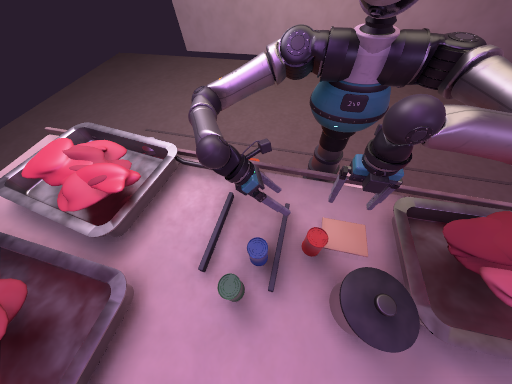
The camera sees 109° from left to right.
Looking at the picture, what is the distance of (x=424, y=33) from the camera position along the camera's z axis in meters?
0.408

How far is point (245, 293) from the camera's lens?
1.590 feet

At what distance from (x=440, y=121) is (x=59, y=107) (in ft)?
13.398

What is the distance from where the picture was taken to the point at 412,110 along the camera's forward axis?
0.239 m

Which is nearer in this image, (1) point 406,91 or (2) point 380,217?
(2) point 380,217

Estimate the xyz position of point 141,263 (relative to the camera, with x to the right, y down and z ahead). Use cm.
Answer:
(-33.8, 21.1, 54.1)

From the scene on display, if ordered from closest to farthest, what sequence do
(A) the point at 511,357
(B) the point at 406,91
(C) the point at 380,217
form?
(A) the point at 511,357
(C) the point at 380,217
(B) the point at 406,91

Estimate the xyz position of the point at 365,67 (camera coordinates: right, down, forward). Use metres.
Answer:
(0.274, -0.311, 0.459)

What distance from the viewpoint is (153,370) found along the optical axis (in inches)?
16.14

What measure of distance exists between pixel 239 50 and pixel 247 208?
3808 millimetres

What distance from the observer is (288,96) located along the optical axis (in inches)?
99.52

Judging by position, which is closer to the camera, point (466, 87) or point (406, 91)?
point (466, 87)

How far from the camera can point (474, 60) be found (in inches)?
14.69

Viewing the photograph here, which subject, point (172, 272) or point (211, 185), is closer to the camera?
point (172, 272)

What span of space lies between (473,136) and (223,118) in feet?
7.732

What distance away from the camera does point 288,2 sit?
268.3 centimetres

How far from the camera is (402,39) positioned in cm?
41.4

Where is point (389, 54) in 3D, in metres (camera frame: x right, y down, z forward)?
(0.311, -0.320, 0.427)

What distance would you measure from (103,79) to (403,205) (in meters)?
4.381

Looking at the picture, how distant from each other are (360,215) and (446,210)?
0.705 feet

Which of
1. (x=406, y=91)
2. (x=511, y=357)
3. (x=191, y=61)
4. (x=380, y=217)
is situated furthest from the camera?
(x=191, y=61)

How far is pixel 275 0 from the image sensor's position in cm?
270.1

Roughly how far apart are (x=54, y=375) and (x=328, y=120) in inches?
37.33
